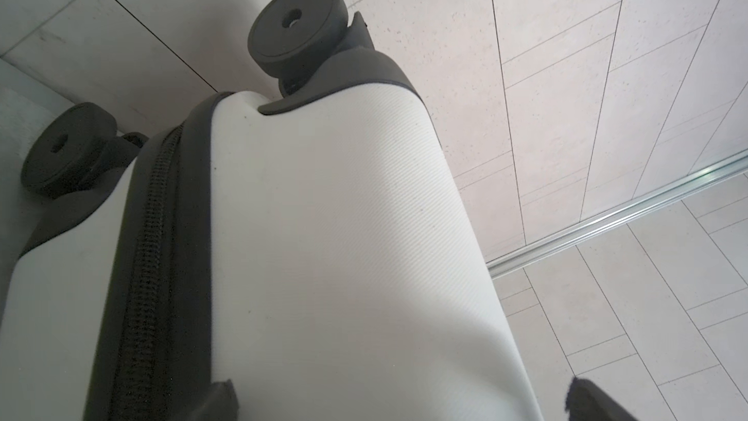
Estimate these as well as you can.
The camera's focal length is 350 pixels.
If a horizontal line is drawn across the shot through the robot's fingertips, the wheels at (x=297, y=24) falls above it.
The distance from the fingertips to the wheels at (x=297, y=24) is 17.2cm.
